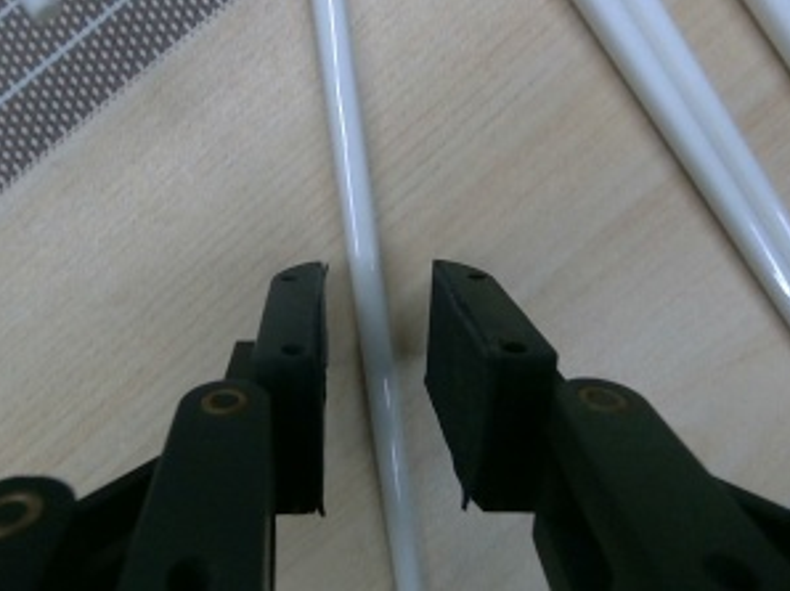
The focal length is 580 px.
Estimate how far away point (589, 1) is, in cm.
11.1
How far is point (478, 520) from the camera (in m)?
0.121
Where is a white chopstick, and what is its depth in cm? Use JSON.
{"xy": [658, 75], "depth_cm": 11.2}
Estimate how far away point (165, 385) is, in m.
0.117
